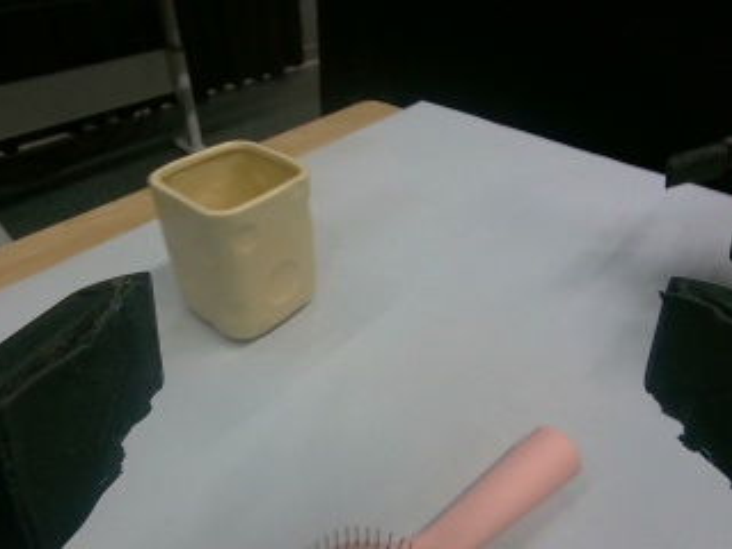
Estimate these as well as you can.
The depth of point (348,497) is 267 mm.
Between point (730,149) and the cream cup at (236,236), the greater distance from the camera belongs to point (730,149).
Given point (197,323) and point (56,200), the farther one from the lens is point (56,200).
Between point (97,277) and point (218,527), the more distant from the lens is point (97,277).
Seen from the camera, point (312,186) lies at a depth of 520 mm.
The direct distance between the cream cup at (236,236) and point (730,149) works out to 340 mm.
